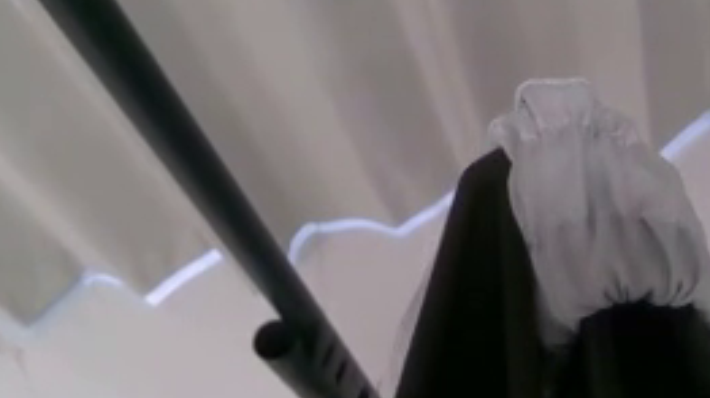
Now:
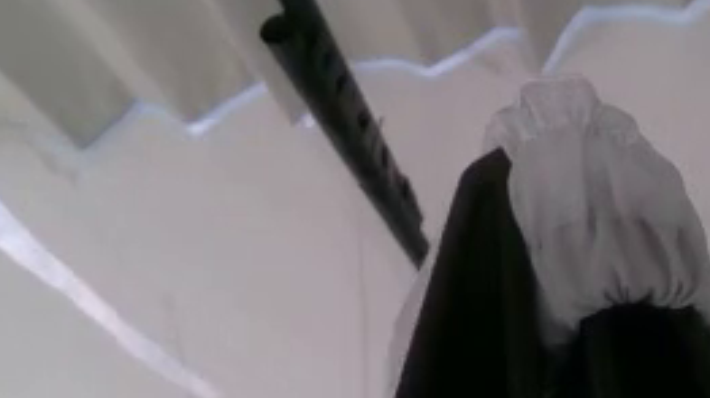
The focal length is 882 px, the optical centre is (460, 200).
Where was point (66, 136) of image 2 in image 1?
[9, 313]
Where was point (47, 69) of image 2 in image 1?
out of view
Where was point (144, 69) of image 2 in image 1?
[94, 243]
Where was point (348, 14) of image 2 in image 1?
[309, 178]
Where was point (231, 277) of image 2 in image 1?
out of view
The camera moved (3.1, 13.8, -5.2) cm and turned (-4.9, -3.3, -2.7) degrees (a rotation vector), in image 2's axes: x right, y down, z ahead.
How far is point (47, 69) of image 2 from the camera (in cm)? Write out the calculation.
Match in image 1: out of view, so can't triangulate
Depth by eye ≈ 139.4 cm
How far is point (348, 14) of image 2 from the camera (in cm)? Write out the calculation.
Match in image 1: (309, 178)
Lens distortion: small
Without the rotation = (309, 178) rotated by (4.9, 3.3, 2.7) degrees = (363, 97)
Disparity in y = 97 - 14 = 83 px
Pixels from centre = 97 - 200 = -103 px
Depth = (focal length * move down - pixels from centre * move ahead) / disparity = (882 * 13.8 - (-103) * (-5.2)) / 83 = (12171.6 - 535.6) / 83 = 11636 / 83 = 140.2 cm
